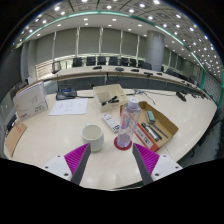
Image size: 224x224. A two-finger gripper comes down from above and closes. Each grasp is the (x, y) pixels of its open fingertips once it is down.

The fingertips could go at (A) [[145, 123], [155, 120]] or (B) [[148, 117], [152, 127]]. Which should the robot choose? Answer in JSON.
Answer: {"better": "A", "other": "finger_hits_object"}

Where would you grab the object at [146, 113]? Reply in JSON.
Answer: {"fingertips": [[145, 118], [155, 123]]}

